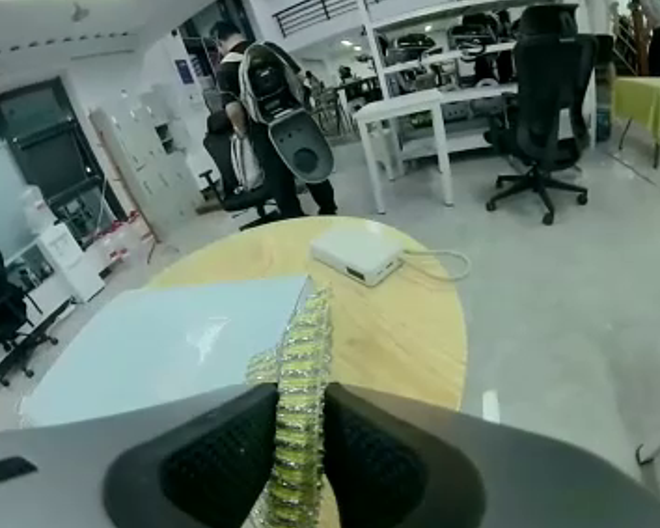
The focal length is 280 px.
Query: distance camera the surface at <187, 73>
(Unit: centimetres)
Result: 397.2 cm
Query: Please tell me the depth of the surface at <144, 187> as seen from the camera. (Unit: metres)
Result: 3.022 m
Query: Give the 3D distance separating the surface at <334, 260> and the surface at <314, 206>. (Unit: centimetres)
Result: 241.3 cm
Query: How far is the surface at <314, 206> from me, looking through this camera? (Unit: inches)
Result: 107.6 in
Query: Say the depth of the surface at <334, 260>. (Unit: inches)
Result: 15.5 in
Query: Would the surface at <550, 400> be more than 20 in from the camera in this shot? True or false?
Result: true
